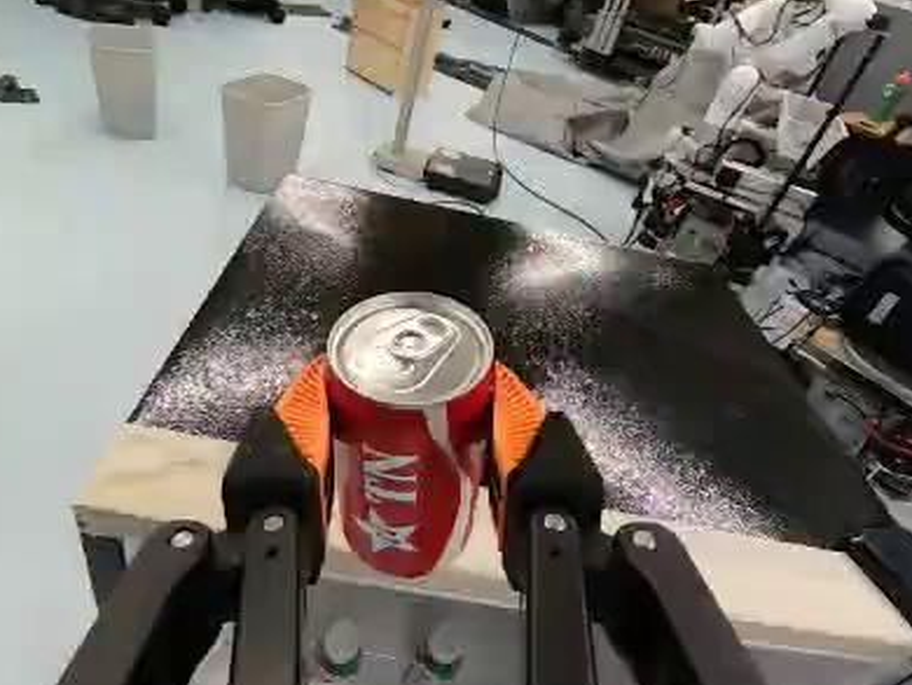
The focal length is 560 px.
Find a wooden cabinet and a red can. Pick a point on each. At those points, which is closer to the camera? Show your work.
Wooden cabinet: at (389, 31), depth: about 339.0 cm
Red can: at (410, 471), depth: about 19.2 cm
Comparison: 19.2 < 339.0
Closer to the camera: red can
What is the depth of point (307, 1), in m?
5.448
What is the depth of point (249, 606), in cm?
10.8
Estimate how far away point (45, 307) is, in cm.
145.0
